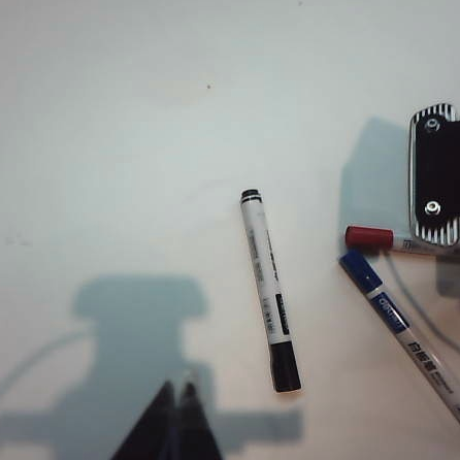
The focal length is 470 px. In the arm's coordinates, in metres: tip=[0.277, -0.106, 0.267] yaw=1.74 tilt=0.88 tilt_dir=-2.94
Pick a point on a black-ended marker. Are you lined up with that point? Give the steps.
Black-ended marker: at (282, 356)
Spot straight below the gripper: (221, 398)
Error right in the image ≈ 0.041 m
Error up in the image ≈ 0.027 m
Image right, in the arm's axes = (cos(yaw), sin(yaw)) = (cos(1.74), sin(1.74)) = (-0.168, 0.986)
Image up, in the arm's axes = (-sin(yaw), cos(yaw)) = (-0.986, -0.168)
Move = error right × image right + error up × image up = 0.041 × (-0.168, 0.986) + 0.027 × (-0.986, -0.168) = (-0.034, 0.036) m
New position = tip + move = (0.277, -0.106) + (-0.034, 0.036) = (0.243, -0.070) m
Distance to move = √((-0.034)² + 0.036²) = 0.050 m
Lined up (within 0.02 m)? 0.050 ≥ 0.02, so no
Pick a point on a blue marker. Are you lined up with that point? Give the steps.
Blue marker: at (458, 400)
Spot straight below the gripper: (221, 398)
Error right in the image ≈ 0.157 m
Error up in the image ≈ 0.002 m
Image right, in the arm's axes = (cos(yaw), sin(yaw)) = (cos(1.74), sin(1.74)) = (-0.168, 0.986)
Image up, in the arm's axes = (-sin(yaw), cos(yaw)) = (-0.986, -0.168)
Move = error right × image right + error up × image up = 0.157 × (-0.168, 0.986) + 0.002 × (-0.986, -0.168) = (-0.028, 0.154) m
New position = tip + move = (0.277, -0.106) + (-0.028, 0.154) = (0.249, 0.048) m
Distance to move = √((-0.028)² + 0.154²) = 0.157 m
Lined up (within 0.02 m)? 0.157 ≥ 0.02, so no
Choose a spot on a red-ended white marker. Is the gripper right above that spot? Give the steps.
Red-ended white marker: at (360, 237)
Spot straight below the gripper: (221, 398)
Error right in the image ≈ 0.100 m
Error up in the image ≈ 0.110 m
Image right, in the arm's axes = (cos(yaw), sin(yaw)) = (cos(1.74), sin(1.74)) = (-0.168, 0.986)
Image up, in the arm's axes = (-sin(yaw), cos(yaw)) = (-0.986, -0.168)
Move = error right × image right + error up × image up = 0.100 × (-0.168, 0.986) + 0.110 × (-0.986, -0.168) = (-0.125, 0.080) m
New position = tip + move = (0.277, -0.106) + (-0.125, 0.080) = (0.152, -0.026) m
Distance to move = √((-0.125)² + 0.080²) = 0.148 m
Lined up (within 0.02 m)? 0.148 ≥ 0.02, so no
